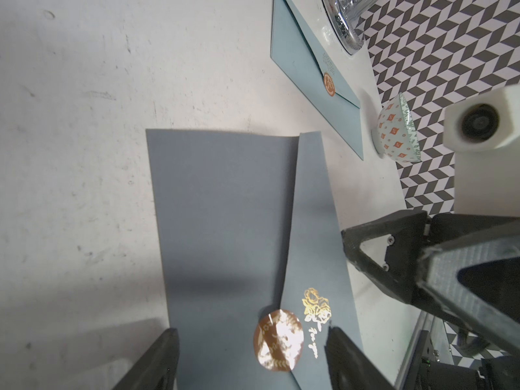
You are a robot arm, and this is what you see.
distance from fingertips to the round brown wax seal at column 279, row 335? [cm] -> approximately 4.2 cm
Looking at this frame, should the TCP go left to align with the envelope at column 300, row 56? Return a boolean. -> false
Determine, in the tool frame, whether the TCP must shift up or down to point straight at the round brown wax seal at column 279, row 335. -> down
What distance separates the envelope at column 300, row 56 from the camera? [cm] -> approximately 25.4 cm
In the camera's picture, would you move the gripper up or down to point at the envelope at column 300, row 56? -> up
